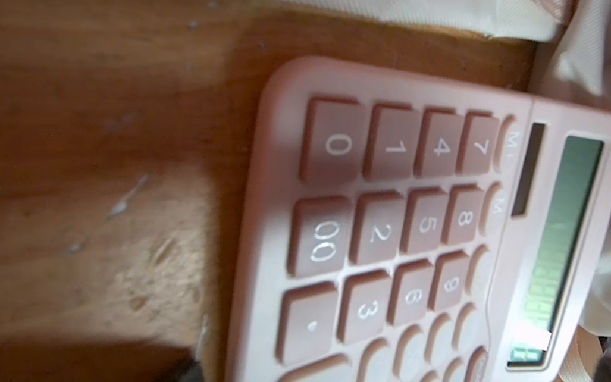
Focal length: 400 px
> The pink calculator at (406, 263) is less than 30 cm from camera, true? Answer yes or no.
Yes.
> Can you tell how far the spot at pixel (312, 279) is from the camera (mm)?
Depth: 98 mm.
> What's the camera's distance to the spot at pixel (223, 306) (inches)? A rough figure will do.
Roughly 4 in.
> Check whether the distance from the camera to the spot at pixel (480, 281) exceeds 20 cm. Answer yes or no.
No.
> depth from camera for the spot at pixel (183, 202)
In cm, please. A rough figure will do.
Estimated at 9 cm.
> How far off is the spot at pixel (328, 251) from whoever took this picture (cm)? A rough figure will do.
It's 10 cm away.
